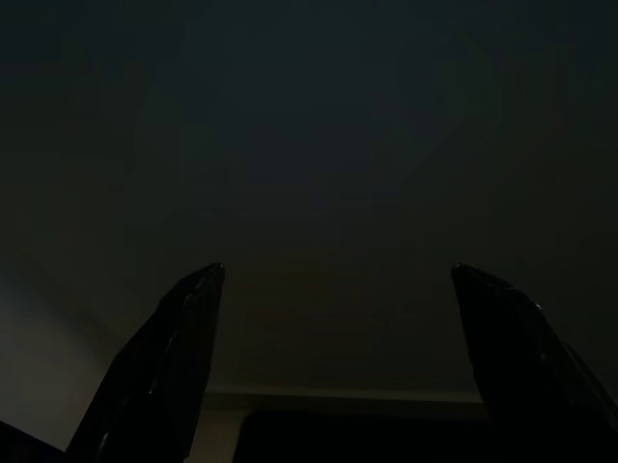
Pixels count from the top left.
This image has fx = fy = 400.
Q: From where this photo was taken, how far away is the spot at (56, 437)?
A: Close to 0.656 m.
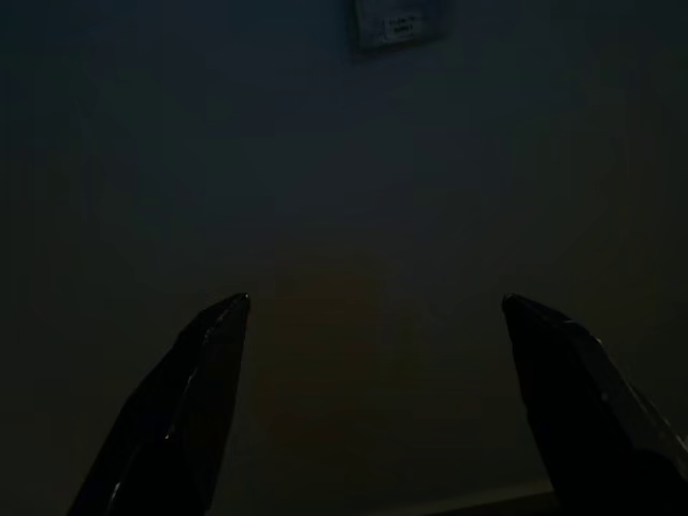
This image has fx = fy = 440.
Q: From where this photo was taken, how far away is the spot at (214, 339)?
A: Close to 0.087 m.
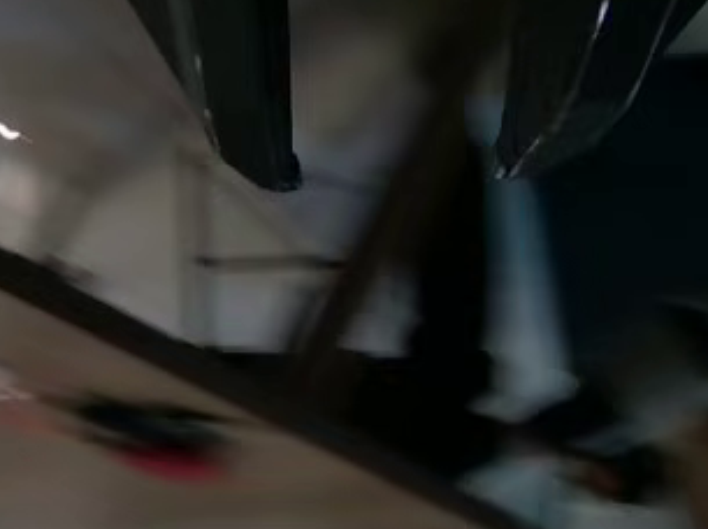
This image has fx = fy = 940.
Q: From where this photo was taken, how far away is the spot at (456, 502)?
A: Close to 0.917 m.
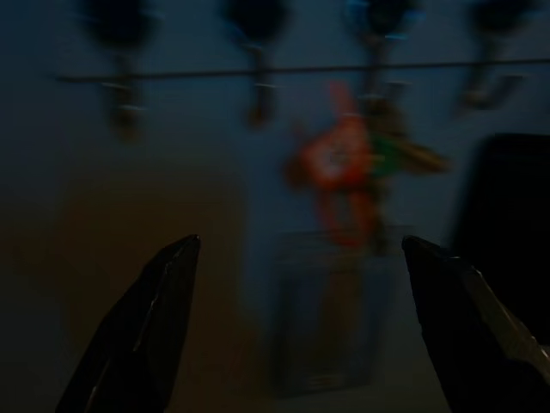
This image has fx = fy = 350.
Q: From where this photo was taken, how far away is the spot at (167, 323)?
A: Close to 0.077 m.
